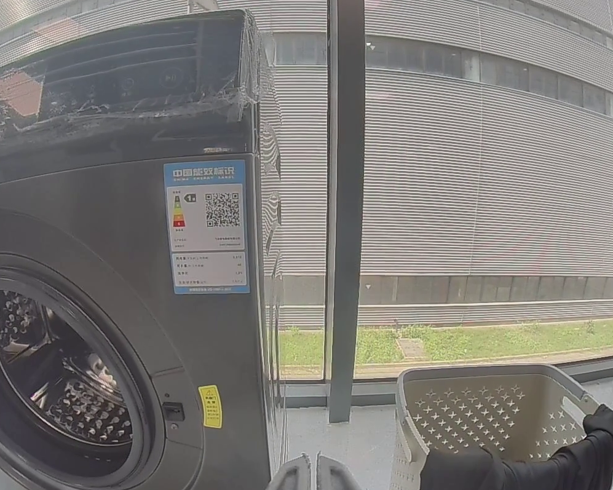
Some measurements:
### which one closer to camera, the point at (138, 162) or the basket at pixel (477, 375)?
Going with the point at (138, 162).

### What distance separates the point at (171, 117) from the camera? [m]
Its depth is about 0.227 meters.

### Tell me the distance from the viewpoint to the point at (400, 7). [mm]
I'd estimate 766 millimeters.

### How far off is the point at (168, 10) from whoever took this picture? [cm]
I'd say 74.4 centimeters.

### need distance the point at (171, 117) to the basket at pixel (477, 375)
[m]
Somewhere around 0.665 meters.

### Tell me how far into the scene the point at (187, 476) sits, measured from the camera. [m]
I'd estimate 0.306 meters.

